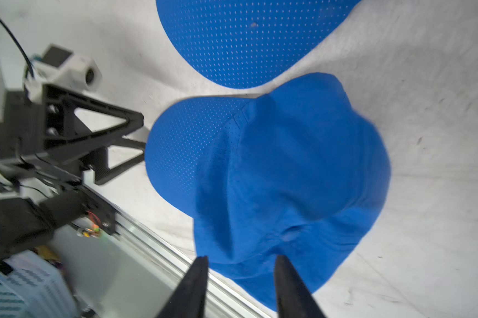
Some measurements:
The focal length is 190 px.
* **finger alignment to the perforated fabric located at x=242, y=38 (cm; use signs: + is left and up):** [0.1, 10.5]
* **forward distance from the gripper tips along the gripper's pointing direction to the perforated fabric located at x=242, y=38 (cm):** 13.1
